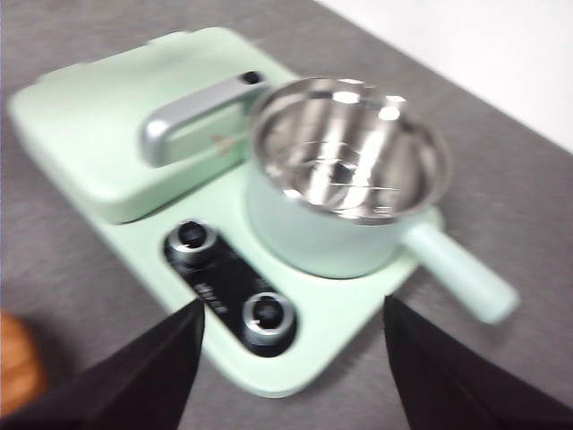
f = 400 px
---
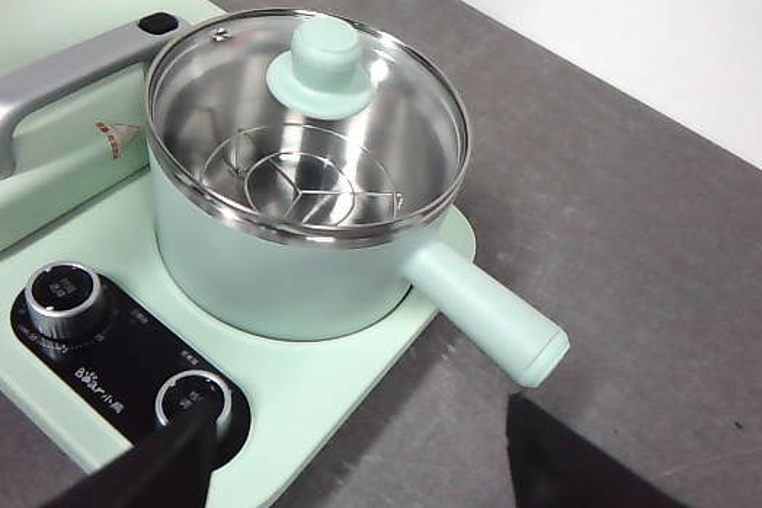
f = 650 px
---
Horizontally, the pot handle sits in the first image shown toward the right.
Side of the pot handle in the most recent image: right.
